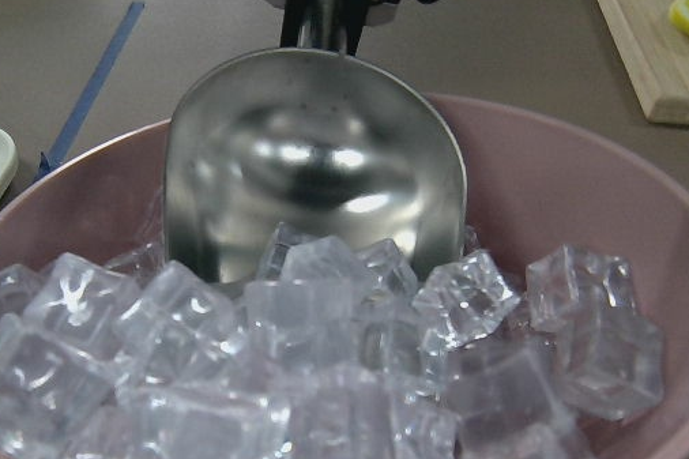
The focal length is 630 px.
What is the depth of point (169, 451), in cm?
13.2
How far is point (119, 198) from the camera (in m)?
0.225
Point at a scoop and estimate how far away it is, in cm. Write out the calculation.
Pixel: (304, 136)
Opposite edges: (170, 141), (450, 131)
Size in the image = √((450 - 170)² + (141 - 131)²) = 280 px
Physical size ≈ 9.6 cm
Depth = focal length · physical size / size in the image = 630 · 9.6 / 280 = 21.6 cm
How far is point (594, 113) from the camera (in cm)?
38.1
